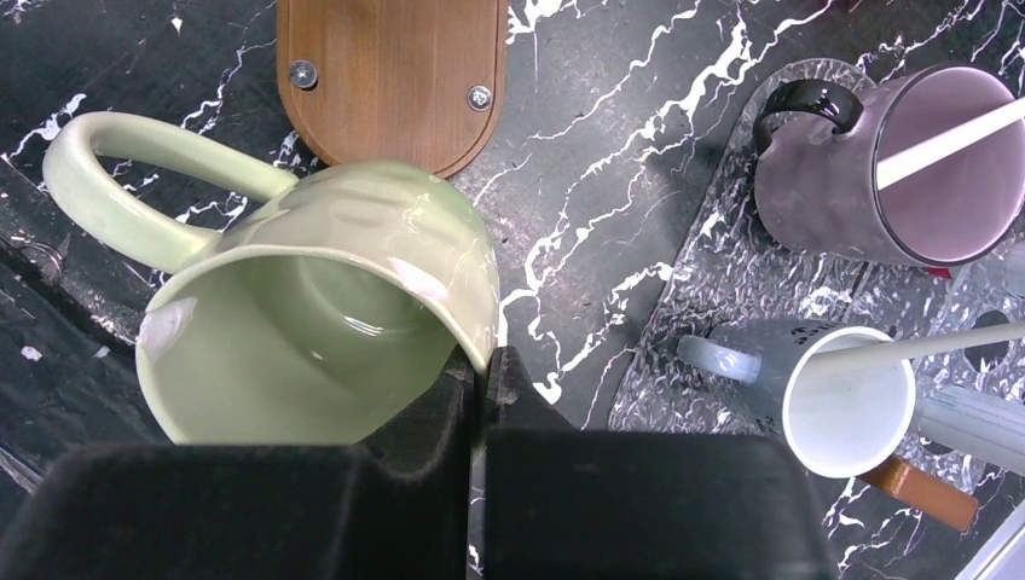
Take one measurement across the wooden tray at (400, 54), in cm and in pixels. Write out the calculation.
Actual size ≈ 9.9 cm
Edge pixels: (278, 88), (503, 88)
Size in the image = 503 − 278 = 225 px
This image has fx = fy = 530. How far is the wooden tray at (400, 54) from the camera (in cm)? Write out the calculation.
Distance = focal length × actual size ÷ size in the image = 530 × 9.9 ÷ 225 = 23.3 cm
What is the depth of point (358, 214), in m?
0.122
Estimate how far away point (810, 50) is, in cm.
30.9
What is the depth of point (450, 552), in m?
0.064
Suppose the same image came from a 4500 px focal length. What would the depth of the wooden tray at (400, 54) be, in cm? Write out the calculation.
Distance = focal length × actual size ÷ size in the image = 4500 × 9.9 ÷ 225 = 198.0 cm
